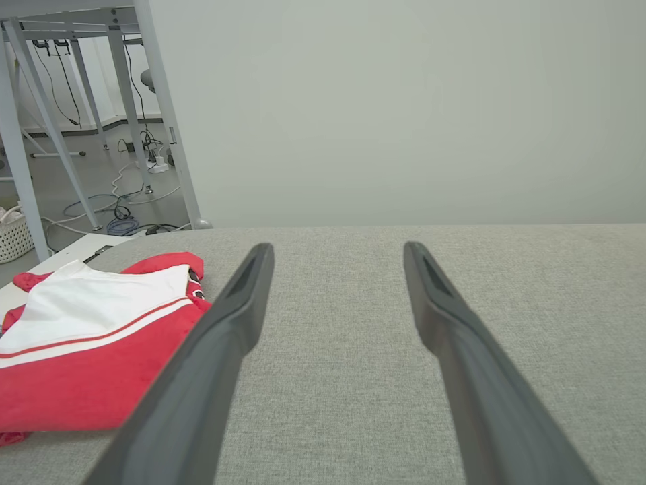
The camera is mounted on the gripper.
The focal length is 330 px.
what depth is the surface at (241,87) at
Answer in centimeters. The surface at (241,87) sits about 59.5cm away.
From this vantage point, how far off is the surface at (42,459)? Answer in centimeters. Roughly 21.7cm.
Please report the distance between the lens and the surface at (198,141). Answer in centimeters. Roughly 65.8cm.
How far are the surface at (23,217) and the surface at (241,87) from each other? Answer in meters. They're about 1.004m apart.
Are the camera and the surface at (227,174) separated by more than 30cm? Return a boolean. True
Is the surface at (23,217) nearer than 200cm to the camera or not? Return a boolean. True
